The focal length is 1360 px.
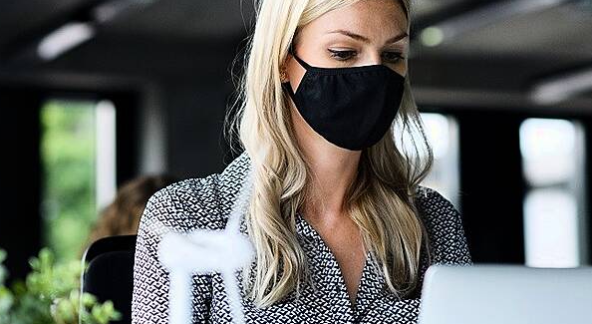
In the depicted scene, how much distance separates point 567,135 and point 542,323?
35.4 ft

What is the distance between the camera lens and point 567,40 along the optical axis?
1030 cm

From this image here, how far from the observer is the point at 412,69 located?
1062cm

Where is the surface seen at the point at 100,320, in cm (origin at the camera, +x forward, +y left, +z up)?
(128, 18, -15)

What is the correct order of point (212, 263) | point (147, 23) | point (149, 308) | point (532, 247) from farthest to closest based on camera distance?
1. point (532, 247)
2. point (147, 23)
3. point (149, 308)
4. point (212, 263)

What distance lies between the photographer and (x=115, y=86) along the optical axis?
10348 mm

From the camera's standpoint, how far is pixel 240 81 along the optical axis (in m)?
2.33

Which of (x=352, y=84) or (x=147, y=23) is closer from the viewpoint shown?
(x=352, y=84)

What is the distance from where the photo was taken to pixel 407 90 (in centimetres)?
211

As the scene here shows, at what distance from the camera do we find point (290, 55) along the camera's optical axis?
205 centimetres

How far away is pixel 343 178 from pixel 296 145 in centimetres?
9

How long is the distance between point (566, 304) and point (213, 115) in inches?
354

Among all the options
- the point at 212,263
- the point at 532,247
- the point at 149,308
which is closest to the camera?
the point at 212,263

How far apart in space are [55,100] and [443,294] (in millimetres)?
9359

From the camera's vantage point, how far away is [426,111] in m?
11.2

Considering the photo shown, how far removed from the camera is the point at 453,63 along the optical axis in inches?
428

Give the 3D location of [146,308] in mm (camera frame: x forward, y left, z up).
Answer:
(1832, 202, -197)

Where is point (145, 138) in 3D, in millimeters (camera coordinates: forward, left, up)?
(10310, 1137, 179)

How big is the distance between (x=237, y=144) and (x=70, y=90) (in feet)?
26.7

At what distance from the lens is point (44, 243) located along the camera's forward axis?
10.2 metres

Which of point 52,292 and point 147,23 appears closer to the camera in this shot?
point 52,292

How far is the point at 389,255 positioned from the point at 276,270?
212 mm

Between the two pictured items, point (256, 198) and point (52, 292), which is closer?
point (52, 292)
